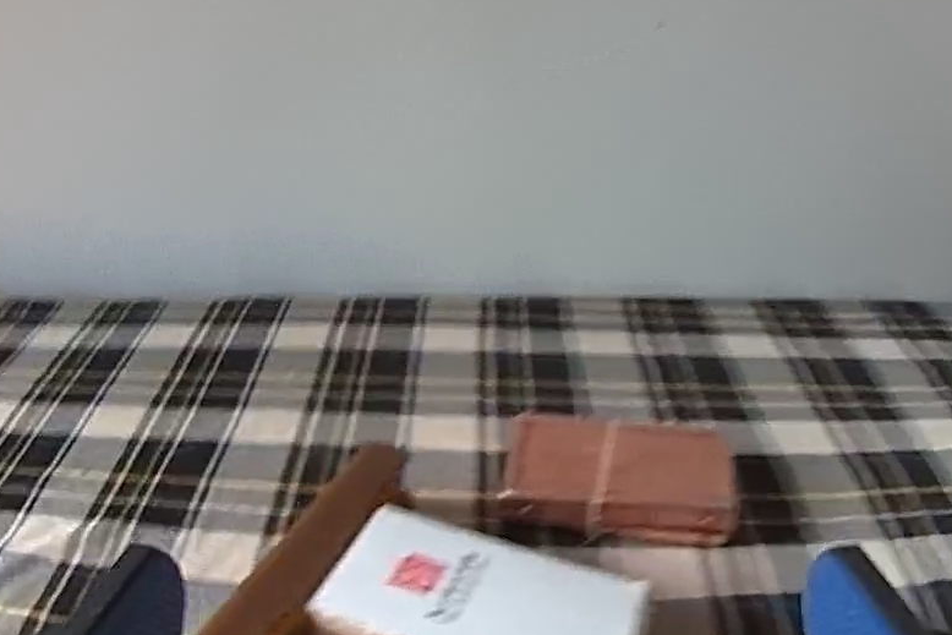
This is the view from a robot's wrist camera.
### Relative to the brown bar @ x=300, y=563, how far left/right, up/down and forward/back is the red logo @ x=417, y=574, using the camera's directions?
right: 0.031 meters, then down: 0.000 meters, then back: 0.004 meters

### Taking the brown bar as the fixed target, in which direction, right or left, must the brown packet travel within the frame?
left

